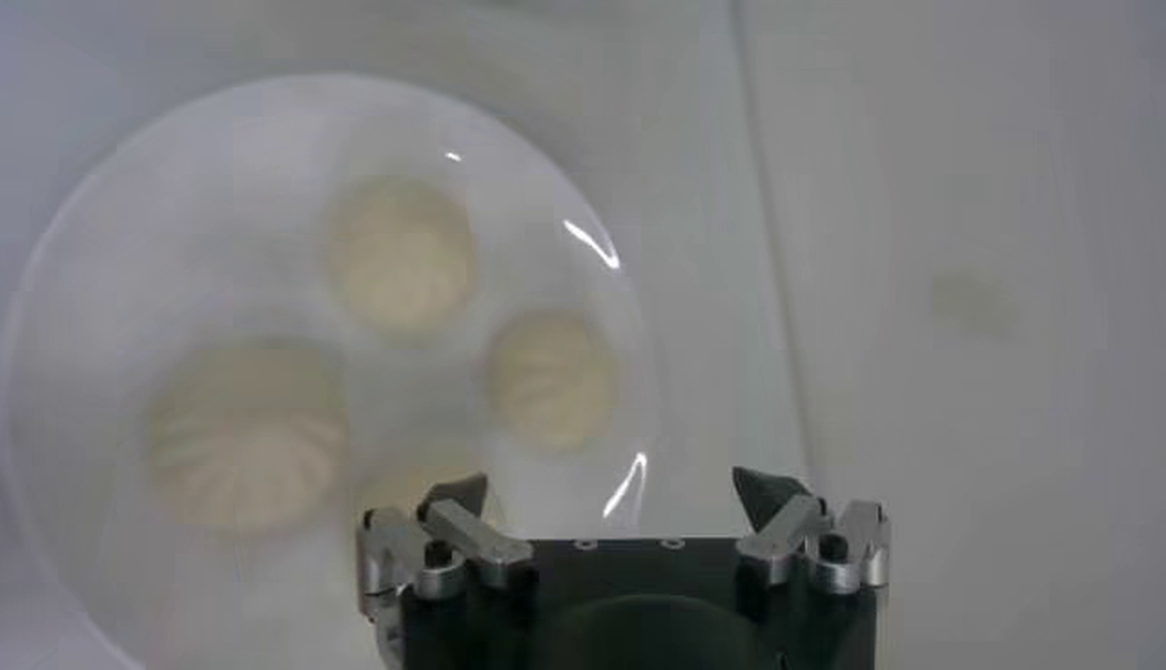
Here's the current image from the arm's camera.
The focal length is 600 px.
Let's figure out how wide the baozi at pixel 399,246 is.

7.7 cm

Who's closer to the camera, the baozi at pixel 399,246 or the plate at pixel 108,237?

The plate

